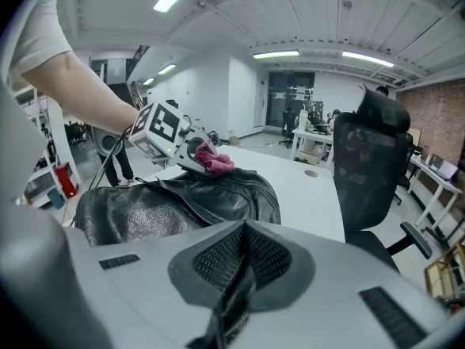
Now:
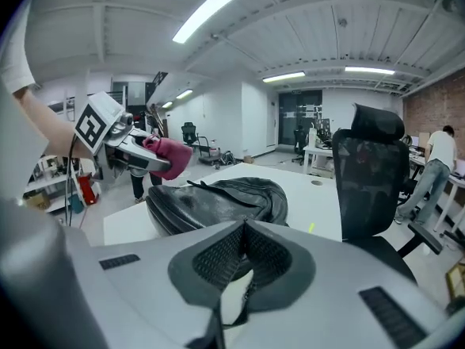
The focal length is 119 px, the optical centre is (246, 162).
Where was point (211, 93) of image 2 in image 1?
[195, 68]
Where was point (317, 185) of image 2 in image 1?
[311, 176]
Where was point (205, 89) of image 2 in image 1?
[190, 64]
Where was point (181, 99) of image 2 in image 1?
[163, 75]
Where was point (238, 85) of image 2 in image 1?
[226, 60]
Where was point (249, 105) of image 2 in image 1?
[237, 82]
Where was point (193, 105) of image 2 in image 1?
[176, 81]
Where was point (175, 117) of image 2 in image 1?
[156, 95]
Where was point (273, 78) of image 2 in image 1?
[265, 54]
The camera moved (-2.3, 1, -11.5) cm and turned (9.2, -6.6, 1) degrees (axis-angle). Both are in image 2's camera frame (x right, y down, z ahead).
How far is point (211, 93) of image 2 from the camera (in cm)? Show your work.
Same point in image 1: (195, 68)
Lens distortion: too large to triangulate
Depth: about 367.6 cm
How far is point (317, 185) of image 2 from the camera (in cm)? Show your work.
Same point in image 1: (311, 176)
Lens distortion: too large to triangulate
Depth: about 50.0 cm
